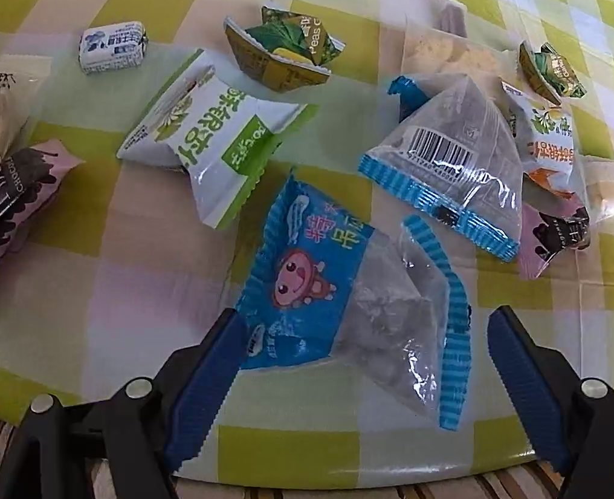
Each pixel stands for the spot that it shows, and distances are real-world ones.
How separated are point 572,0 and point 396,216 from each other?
1.242 feet

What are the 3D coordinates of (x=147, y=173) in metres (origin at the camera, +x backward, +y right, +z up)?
(-0.146, -0.069, 0.030)

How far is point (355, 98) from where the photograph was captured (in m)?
0.177

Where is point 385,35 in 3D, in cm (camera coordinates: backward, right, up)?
(-19.5, 4.4, 12.9)

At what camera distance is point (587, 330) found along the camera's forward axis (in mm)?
175

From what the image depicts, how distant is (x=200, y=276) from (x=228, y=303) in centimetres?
1.5

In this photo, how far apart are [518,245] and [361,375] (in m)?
0.089

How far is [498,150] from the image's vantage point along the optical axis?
0.134 metres

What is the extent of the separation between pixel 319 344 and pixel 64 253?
4.31 inches

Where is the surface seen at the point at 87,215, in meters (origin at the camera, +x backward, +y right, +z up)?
(-0.137, -0.093, 0.012)

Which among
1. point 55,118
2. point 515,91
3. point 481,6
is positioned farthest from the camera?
point 481,6

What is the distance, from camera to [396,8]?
0.205m

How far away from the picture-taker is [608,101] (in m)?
0.247

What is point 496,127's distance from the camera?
13.6 cm

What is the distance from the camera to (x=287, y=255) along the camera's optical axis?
0.126m

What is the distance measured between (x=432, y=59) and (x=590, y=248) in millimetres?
160

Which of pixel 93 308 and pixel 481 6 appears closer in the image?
pixel 93 308

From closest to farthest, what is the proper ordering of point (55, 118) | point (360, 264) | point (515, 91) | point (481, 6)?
point (360, 264), point (55, 118), point (515, 91), point (481, 6)

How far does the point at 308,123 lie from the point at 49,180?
0.118 meters

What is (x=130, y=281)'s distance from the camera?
13.6 centimetres

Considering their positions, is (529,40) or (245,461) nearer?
(245,461)

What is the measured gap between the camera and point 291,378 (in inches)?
5.51

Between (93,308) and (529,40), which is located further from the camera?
(529,40)
